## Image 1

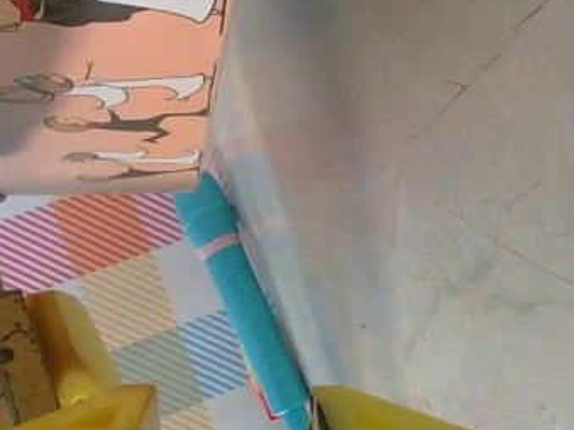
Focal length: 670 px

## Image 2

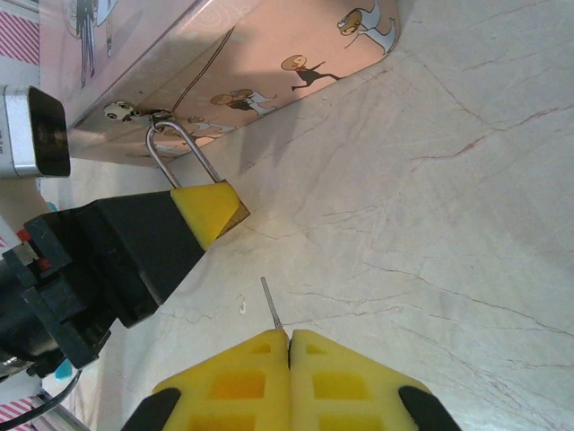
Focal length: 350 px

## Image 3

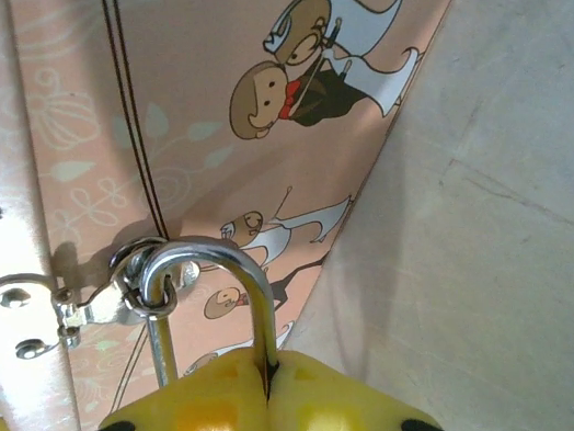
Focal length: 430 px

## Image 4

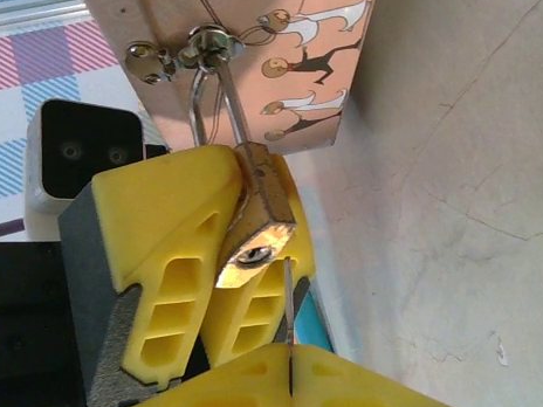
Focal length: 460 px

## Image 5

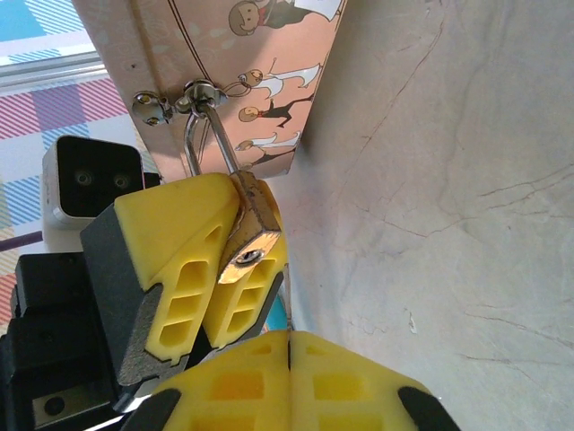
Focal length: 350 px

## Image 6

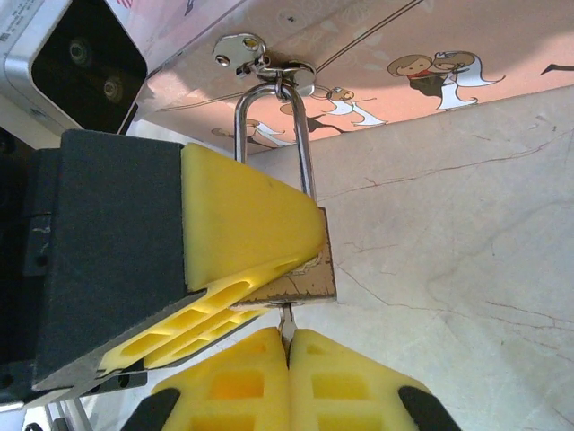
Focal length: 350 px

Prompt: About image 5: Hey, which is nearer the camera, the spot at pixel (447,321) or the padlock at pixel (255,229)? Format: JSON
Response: {"value": "padlock at pixel (255,229)"}

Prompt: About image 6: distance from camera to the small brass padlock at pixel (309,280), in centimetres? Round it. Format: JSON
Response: {"value_cm": 9}

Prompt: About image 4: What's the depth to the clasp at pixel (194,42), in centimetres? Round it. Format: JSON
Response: {"value_cm": 14}

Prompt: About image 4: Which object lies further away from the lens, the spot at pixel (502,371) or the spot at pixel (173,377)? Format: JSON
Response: {"value": "spot at pixel (502,371)"}

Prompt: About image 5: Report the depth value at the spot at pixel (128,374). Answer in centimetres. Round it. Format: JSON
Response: {"value_cm": 11}

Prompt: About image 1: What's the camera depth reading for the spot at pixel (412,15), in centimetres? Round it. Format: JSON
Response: {"value_cm": 17}

